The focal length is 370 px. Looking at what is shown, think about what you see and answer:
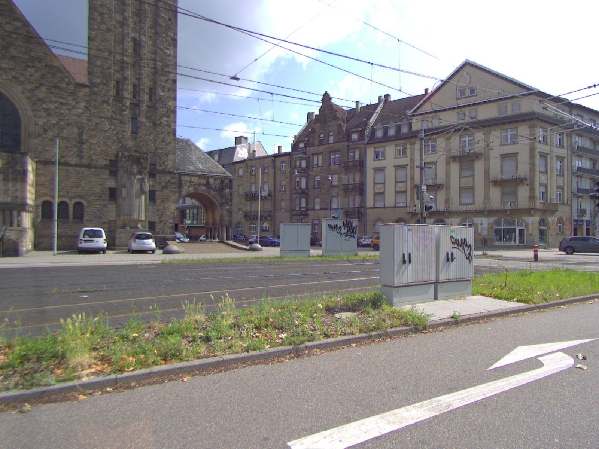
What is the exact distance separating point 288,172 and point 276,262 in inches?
2062

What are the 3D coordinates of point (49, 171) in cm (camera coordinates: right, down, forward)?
(-1977, -407, 3026)

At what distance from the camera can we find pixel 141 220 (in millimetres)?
33311

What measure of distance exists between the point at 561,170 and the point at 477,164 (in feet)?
36.4

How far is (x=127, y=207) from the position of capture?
32.4m

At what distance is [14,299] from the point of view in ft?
23.2

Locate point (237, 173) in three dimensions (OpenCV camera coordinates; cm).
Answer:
(-1245, -995, 7509)

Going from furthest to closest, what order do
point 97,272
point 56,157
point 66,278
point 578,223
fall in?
point 578,223, point 56,157, point 97,272, point 66,278

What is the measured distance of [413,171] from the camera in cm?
5303

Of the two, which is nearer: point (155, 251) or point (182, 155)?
point (155, 251)

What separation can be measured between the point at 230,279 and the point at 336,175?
52694mm

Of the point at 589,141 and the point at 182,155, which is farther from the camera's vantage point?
the point at 589,141

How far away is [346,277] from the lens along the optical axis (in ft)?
34.4

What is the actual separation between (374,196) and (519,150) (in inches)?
799

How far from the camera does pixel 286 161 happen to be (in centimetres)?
6730

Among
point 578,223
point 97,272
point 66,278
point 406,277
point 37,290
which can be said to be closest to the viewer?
point 406,277

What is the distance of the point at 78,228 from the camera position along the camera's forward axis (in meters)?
31.1

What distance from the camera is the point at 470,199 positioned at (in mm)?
48232

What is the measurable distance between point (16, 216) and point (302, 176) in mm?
43897

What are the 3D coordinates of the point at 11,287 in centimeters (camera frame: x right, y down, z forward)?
(-628, 133, 835)

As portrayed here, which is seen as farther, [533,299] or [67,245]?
[67,245]

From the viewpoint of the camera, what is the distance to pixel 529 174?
43.9m

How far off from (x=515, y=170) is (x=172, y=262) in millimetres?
43909
